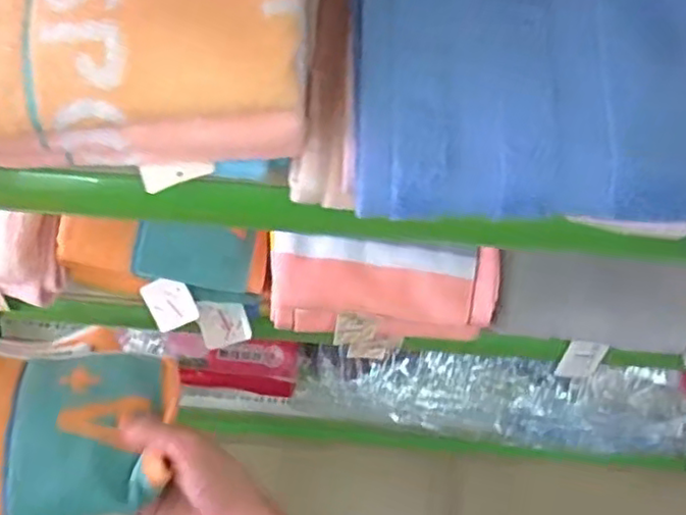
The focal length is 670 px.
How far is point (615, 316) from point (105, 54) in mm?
557

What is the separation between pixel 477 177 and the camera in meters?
0.330

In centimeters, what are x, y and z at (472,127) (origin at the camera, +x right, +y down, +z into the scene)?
(5.9, -6.0, 33.5)

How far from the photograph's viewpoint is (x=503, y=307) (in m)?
0.682

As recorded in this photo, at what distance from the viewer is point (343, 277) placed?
0.583 metres

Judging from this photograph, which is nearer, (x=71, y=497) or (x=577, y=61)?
(x=577, y=61)

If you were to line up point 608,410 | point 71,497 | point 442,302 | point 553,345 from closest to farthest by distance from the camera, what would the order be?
point 71,497, point 442,302, point 553,345, point 608,410

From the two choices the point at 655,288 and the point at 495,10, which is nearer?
the point at 495,10

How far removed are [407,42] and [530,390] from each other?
687mm

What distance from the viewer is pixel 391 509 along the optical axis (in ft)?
4.443

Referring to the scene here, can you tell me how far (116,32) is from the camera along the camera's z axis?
0.291 metres

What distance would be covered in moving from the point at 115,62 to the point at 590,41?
8.82 inches

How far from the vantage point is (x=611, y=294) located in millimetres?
678

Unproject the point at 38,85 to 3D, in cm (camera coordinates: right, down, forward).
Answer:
(-13.5, -7.6, 28.8)

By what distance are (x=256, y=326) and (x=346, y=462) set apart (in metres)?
0.822

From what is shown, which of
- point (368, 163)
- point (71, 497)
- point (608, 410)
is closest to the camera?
point (368, 163)

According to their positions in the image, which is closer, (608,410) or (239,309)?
(239,309)

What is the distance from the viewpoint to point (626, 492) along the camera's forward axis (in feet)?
5.989

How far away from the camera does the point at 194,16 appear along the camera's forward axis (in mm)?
301

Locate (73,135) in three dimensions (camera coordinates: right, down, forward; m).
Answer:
(-0.130, -0.059, 0.315)

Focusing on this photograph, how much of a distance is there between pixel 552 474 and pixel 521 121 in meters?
1.971

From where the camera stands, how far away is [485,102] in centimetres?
33.9

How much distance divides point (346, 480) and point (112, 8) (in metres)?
1.235
